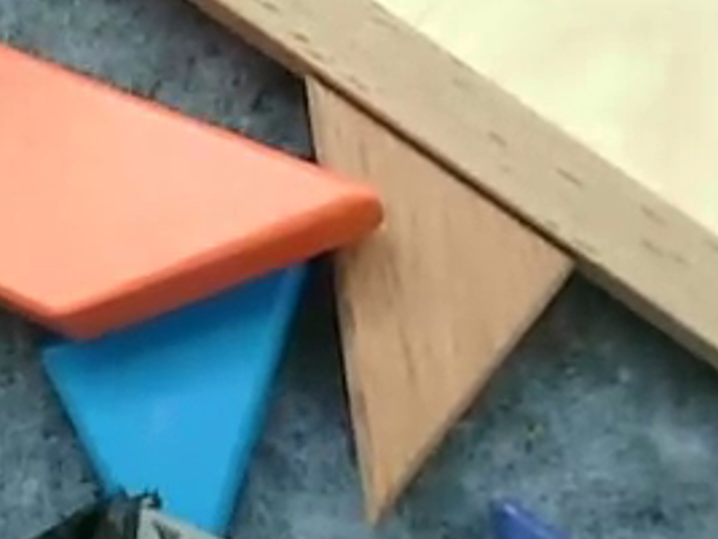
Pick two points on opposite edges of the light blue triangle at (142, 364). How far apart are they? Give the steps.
Physical size ≈ 2.2 cm
Edge pixels: (66, 341), (266, 402)
Apparent size = √((266 - 66)² + (402 - 341)²) = 209 px
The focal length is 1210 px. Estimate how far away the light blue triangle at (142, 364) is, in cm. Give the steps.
Depth = focal length · physical size / apparent size = 1210 · 2.2 / 209 = 12.7 cm
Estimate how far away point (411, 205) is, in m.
0.121
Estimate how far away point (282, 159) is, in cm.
11.6
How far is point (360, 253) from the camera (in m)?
0.122
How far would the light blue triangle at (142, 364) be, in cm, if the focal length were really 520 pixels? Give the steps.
Depth = focal length · physical size / apparent size = 520 · 2.2 / 209 = 5.5 cm
